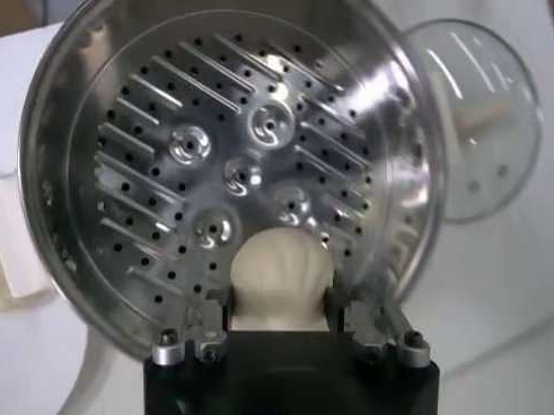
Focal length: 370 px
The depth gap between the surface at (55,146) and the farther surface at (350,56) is 6.9 cm.
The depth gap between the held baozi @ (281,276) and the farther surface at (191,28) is 8.1 cm.
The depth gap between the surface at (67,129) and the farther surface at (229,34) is 4.3 cm.
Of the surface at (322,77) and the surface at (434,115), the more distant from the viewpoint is the surface at (322,77).
